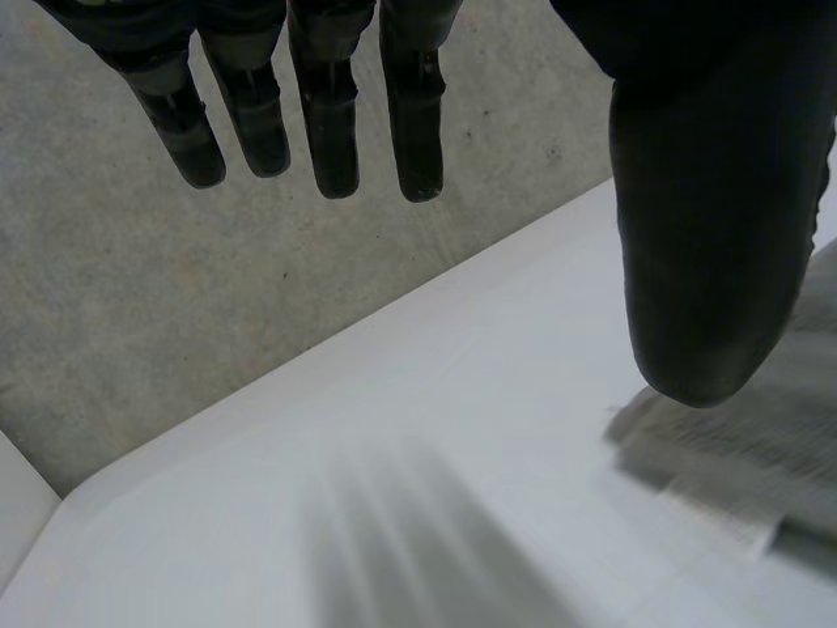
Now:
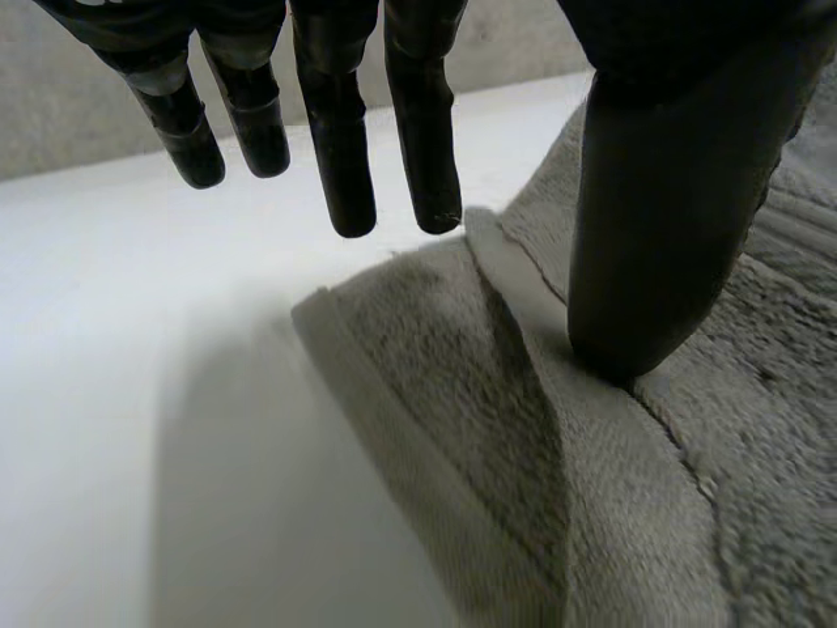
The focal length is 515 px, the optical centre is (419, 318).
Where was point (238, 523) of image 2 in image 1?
out of view
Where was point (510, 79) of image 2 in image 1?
[589, 184]
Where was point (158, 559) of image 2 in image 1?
out of view
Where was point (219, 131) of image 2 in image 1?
[362, 310]
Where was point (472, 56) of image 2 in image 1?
[551, 178]
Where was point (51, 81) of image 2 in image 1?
[234, 315]
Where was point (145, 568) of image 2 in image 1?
out of view
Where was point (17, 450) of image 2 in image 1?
out of view
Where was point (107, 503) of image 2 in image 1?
out of view
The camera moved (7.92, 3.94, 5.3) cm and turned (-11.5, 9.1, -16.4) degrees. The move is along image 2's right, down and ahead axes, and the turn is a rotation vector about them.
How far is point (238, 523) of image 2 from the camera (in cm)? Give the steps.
Match in image 1: out of view, so can't triangulate
Estimated depth ≈ 21.4 cm
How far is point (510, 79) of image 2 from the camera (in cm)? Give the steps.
Match in image 1: (589, 184)
Lens distortion: small
Corrected for the turn = (589, 184) rotated by (11.5, -9.1, 16.4) degrees = (557, 121)
Shift in x = 557 - 510 = 47 px
Pixels from centre = 557 - 419 = 138 px
Depth = (focal length * move right - pixels from centre * move ahead) / shift = (515 * 7.92 - 138 * 5.3) / 47 = (4078.8 - 731.4) / 47 = 3347.4 / 47 = 71.2 cm
